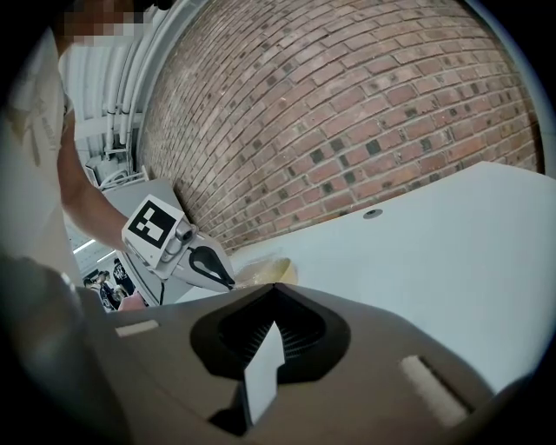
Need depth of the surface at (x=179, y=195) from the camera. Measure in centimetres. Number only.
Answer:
95.4
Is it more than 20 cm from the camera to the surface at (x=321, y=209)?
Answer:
yes
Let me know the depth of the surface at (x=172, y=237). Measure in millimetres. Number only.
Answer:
166
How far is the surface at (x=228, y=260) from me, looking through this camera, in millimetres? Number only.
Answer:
235
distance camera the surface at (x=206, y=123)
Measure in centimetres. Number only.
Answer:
55.5
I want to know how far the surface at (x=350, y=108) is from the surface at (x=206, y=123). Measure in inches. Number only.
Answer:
26.7
